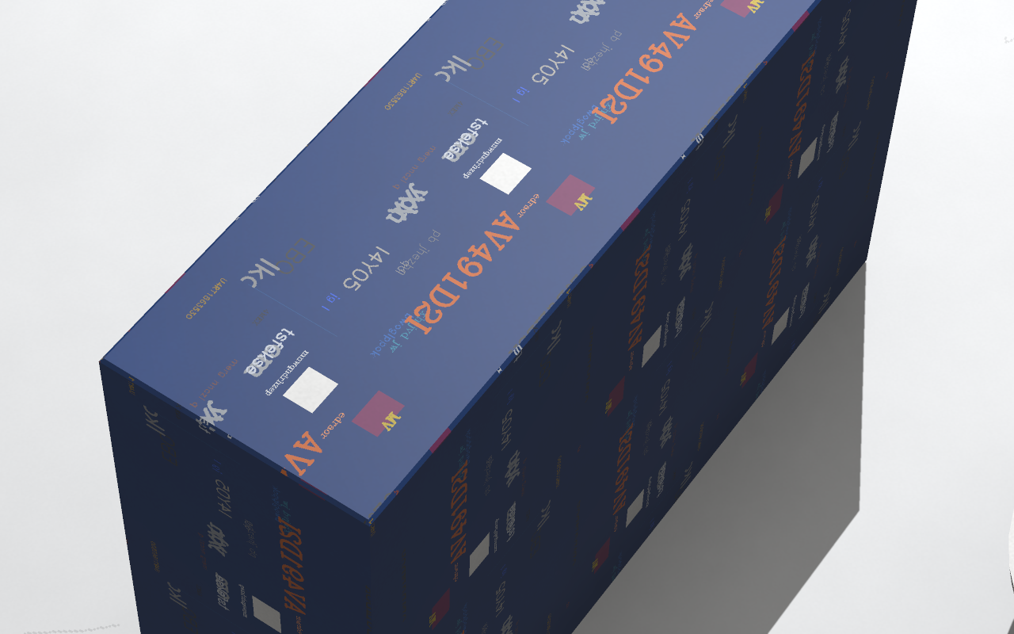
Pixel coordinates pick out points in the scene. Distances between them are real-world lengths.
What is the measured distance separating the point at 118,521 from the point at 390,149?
170 mm

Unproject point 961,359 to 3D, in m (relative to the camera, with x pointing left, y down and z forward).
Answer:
(-0.120, 0.011, 0.789)

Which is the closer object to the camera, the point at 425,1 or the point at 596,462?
the point at 596,462

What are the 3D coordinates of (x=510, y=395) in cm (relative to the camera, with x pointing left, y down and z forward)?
(-0.1, 1.6, 60.7)

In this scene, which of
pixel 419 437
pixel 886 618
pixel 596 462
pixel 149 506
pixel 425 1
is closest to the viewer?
pixel 419 437

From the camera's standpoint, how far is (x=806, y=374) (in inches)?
30.91

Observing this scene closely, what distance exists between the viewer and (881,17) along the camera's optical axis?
704mm

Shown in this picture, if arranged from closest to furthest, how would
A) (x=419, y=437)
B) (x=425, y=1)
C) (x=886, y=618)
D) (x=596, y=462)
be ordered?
(x=419, y=437), (x=596, y=462), (x=886, y=618), (x=425, y=1)

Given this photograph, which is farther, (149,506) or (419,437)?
(149,506)

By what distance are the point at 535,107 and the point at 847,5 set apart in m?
0.086

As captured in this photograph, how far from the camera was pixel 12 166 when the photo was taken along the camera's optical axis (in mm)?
821

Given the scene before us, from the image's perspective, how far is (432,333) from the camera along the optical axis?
1.968ft

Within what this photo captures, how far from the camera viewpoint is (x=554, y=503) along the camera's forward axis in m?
0.670

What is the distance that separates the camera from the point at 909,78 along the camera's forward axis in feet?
2.779

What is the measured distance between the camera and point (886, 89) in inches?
29.11

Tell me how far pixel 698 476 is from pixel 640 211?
6.26 inches

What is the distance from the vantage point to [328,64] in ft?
2.774

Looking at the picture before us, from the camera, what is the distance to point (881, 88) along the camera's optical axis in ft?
2.410

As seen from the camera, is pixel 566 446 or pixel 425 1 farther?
pixel 425 1

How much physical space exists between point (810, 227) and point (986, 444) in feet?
0.265

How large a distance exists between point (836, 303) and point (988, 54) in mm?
103

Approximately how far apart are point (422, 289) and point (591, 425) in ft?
0.247

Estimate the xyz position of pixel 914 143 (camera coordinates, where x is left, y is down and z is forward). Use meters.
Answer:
(-0.114, -0.049, 0.833)
